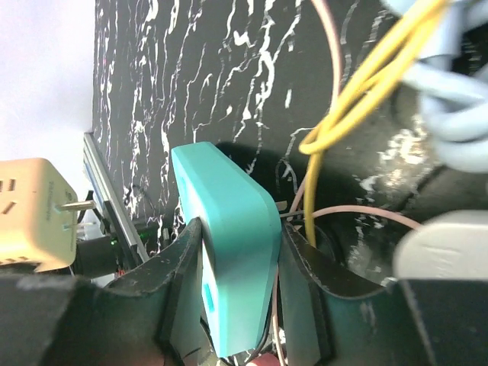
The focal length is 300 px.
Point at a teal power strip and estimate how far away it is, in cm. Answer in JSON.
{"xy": [238, 213], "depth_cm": 12.3}
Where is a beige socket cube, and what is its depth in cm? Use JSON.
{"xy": [38, 232], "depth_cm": 15.8}
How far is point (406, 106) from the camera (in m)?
0.120
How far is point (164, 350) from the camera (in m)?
0.068
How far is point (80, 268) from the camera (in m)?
0.442
